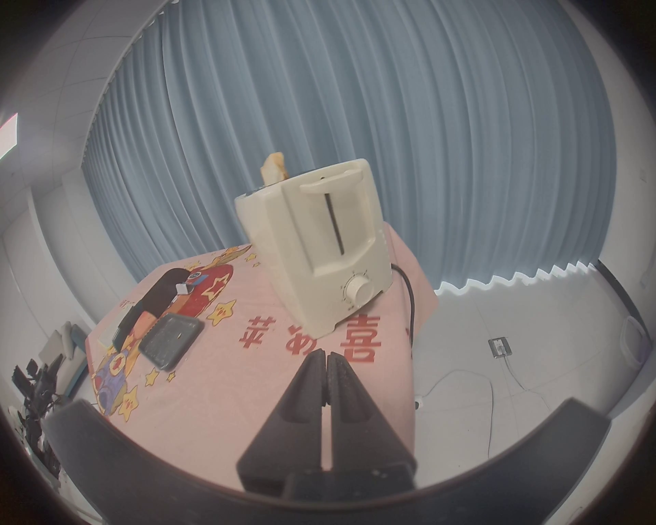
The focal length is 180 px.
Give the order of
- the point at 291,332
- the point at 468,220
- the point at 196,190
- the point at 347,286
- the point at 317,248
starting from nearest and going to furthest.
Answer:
1. the point at 317,248
2. the point at 347,286
3. the point at 291,332
4. the point at 468,220
5. the point at 196,190

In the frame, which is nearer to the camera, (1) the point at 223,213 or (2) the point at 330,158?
(2) the point at 330,158

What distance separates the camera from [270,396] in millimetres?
144

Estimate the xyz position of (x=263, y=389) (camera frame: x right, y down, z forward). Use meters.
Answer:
(-0.066, 0.129, 0.151)

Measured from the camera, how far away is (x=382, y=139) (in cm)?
74.6

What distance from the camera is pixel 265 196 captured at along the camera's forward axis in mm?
122

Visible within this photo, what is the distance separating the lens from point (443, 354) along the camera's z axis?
765 millimetres

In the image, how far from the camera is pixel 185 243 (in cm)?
135.2

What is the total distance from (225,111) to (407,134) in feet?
3.16

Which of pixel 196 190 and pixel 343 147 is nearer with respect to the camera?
pixel 343 147

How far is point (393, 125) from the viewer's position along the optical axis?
0.66 metres

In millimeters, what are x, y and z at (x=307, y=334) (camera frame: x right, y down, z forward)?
(-25, 86, 202)

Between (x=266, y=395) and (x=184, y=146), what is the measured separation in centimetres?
139.9

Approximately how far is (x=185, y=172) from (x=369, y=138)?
1.19 m

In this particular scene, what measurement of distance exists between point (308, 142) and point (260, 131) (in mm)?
276

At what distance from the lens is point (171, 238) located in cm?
136.0

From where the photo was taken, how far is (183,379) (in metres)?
0.17

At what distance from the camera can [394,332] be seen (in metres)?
0.17

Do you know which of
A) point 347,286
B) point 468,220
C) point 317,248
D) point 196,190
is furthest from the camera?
point 196,190

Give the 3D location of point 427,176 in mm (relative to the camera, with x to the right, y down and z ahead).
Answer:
(498, -431, 763)

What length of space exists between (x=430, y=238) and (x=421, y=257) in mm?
143

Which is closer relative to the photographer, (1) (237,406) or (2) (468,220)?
(1) (237,406)

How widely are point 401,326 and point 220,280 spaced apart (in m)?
0.40
